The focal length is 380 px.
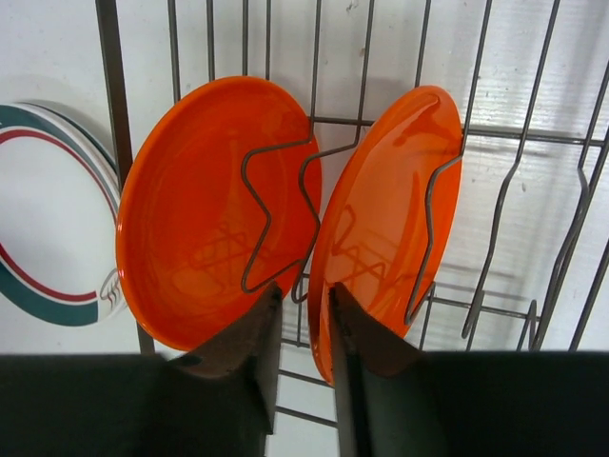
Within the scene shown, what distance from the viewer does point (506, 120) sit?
0.718ft

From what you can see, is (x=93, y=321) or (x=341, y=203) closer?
(x=341, y=203)

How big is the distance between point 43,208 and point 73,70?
12.4cm

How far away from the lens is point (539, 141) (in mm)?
218

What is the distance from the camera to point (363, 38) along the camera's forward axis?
22.6cm

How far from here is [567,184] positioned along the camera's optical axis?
0.726 feet

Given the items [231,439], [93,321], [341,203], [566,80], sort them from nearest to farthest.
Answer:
[231,439]
[341,203]
[566,80]
[93,321]

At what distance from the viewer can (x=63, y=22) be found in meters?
0.278

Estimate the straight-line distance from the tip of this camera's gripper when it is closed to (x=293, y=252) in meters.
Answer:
0.102

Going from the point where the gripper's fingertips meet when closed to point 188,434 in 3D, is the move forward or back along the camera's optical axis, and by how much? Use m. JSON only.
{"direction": "back", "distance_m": 0.100}

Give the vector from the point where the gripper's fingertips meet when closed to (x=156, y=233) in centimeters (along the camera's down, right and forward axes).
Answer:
(-2.2, -6.5, 1.6)

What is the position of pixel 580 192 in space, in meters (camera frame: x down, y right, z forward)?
(-0.023, 0.162, 0.221)

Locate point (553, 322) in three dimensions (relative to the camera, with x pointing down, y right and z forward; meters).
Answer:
(0.062, 0.165, 0.251)

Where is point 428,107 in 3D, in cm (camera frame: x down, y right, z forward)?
(-5.7, 5.5, 17.0)

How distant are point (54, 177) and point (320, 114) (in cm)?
23.4

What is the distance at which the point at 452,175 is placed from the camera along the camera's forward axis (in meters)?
0.222

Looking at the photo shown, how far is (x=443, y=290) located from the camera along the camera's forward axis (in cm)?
26.4

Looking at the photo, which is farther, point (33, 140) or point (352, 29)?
point (33, 140)

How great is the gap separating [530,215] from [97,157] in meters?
0.304

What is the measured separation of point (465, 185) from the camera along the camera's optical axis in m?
0.237

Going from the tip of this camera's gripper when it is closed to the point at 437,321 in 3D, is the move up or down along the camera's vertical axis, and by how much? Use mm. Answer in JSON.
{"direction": "down", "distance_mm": 43}

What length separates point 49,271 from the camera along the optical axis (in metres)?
0.352

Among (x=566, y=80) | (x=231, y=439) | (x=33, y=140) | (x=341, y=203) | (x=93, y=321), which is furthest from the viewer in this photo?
(x=93, y=321)

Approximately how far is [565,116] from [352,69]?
126 millimetres

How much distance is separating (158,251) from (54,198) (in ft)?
0.722

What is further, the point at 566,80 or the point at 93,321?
the point at 93,321

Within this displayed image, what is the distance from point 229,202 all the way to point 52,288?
0.265 m
